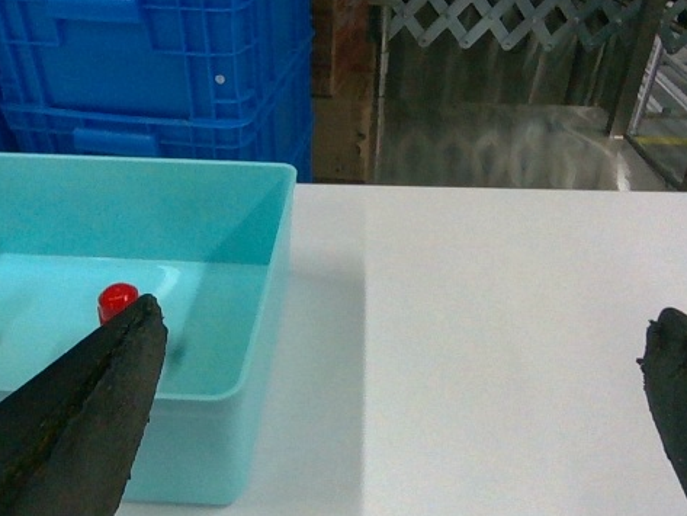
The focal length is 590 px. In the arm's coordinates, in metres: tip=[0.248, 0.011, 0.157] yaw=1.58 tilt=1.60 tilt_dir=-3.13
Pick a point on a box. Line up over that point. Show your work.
Box: pixel (221, 429)
Going straight down, the gripper lands: below the picture
Gap right in the picture: about -0.069 m
Gap up in the picture: about 0.121 m
Picture right, in the arm's axes = (cos(yaw), sin(yaw)) = (cos(1.58), sin(1.58)) = (-0.009, 1.000)
Picture up, in the arm's axes = (-sin(yaw), cos(yaw)) = (-1.000, -0.009)
Move = gap right * picture right + gap up * picture up = -0.069 * (-0.009, 1.000) + 0.121 * (-1.000, -0.009) = (-0.120, -0.070) m
New position = tip + move = (0.248, 0.011) + (-0.120, -0.070) = (0.128, -0.059) m
Length of the move = sqrt((-0.120)^2 + (-0.070)^2) = 0.139 m
Lined up before moving (within 0.02 m)? 0.139 >= 0.02, so no
